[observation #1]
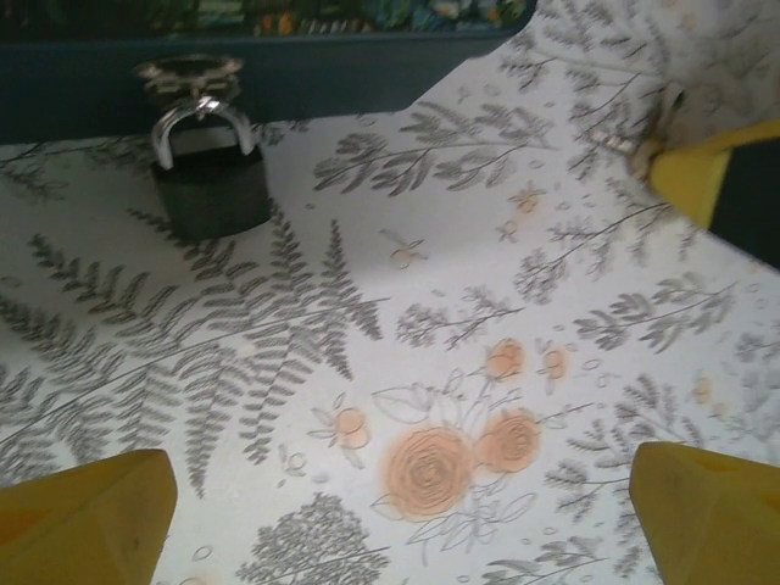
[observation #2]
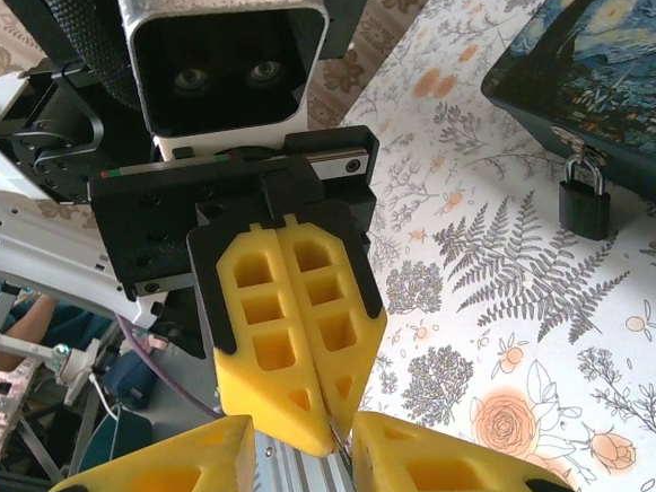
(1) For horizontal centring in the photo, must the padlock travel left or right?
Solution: Left.
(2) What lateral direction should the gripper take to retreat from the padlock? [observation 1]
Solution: Right.
